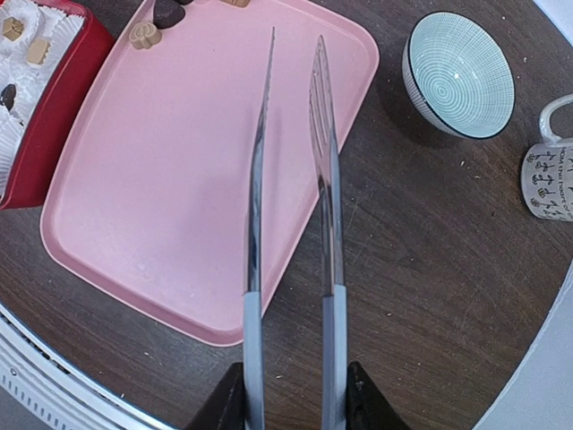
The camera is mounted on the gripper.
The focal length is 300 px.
- how far pixel (448, 142) from the patterned bowl @ (458, 73)
I need it in cm. Number only.
= 6.8
- dist pixel (114, 73) to the mug @ (551, 184)? I need it in cm. Number only.
= 42.4
- please estimate depth for the patterned bowl @ (458, 73)
I need it in cm. Number only.
= 23.6
